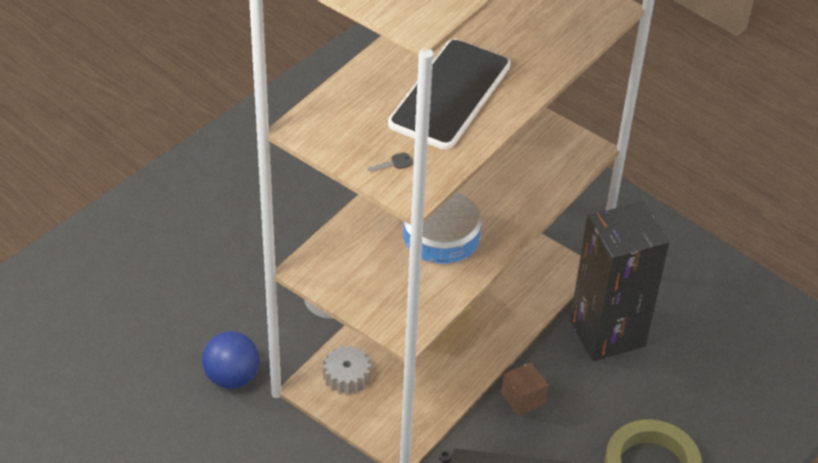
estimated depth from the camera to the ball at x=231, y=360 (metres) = 1.84
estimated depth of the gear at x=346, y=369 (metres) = 1.88
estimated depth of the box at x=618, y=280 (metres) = 1.83
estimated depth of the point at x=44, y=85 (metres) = 3.56
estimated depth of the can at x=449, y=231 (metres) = 1.72
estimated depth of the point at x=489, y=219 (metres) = 1.79
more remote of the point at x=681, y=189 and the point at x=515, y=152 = point at x=681, y=189
